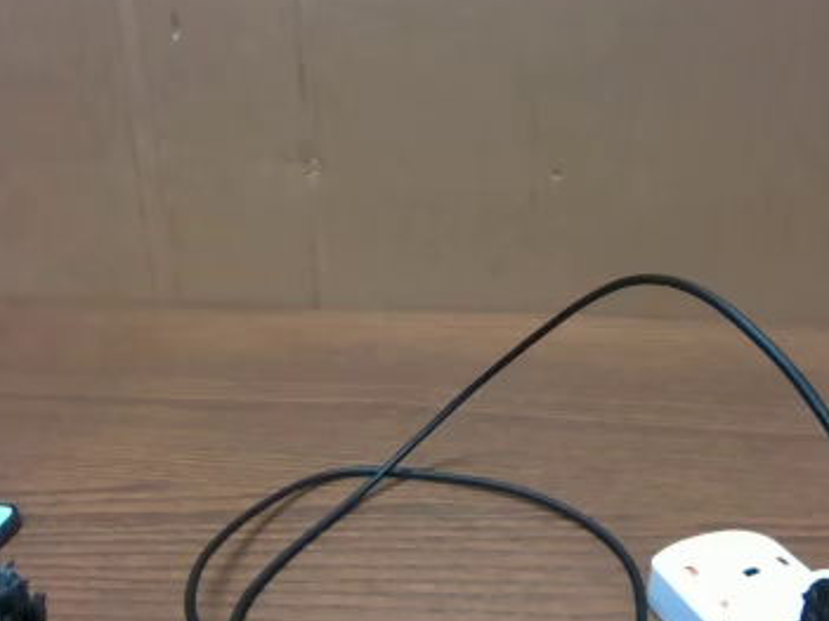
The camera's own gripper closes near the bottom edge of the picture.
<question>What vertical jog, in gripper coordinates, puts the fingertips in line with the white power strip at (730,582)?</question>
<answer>down: 15.4 cm</answer>
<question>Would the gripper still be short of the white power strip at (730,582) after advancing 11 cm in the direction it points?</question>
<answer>yes</answer>
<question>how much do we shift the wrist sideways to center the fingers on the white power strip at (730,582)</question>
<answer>right: 12.5 cm</answer>
